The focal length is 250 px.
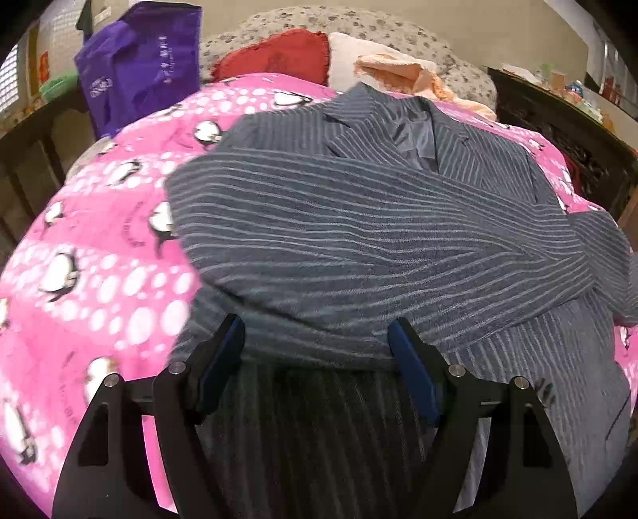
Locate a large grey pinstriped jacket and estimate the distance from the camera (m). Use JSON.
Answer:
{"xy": [359, 240], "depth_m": 0.145}

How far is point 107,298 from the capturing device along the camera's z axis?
0.396 feet

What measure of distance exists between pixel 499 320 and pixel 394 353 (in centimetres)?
7.8

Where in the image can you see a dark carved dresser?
(558,132)

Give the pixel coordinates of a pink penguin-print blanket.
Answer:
(99, 260)

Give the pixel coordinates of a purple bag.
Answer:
(135, 68)

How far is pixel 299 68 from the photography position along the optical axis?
2.036 feet

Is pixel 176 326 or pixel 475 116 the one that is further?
pixel 475 116

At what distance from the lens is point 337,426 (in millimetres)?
91

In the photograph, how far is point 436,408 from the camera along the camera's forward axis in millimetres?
59

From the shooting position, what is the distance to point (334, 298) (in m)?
0.122

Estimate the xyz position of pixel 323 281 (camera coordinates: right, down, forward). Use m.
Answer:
(0.004, 0.010, 0.125)

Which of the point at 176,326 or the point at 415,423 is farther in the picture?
the point at 176,326

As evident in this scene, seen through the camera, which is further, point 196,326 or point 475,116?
point 475,116

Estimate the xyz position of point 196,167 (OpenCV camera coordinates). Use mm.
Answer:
(-90, -70, 160)

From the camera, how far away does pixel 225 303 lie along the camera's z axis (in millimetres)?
124

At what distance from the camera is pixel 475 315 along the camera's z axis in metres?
0.119

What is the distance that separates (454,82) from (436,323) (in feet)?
3.587

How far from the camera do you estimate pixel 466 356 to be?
0.108 metres

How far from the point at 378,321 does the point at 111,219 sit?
0.228 metres

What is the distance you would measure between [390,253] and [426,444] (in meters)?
0.108
